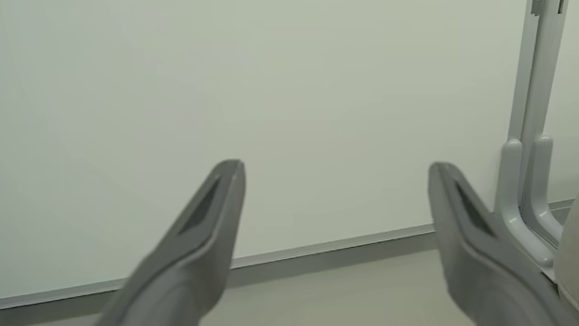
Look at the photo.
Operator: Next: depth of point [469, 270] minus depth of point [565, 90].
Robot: about -0.711m
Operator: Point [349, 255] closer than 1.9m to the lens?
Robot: yes
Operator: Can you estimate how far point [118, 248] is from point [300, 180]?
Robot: about 0.315m
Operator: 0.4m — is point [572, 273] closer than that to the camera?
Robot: no
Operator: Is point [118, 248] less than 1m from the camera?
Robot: yes
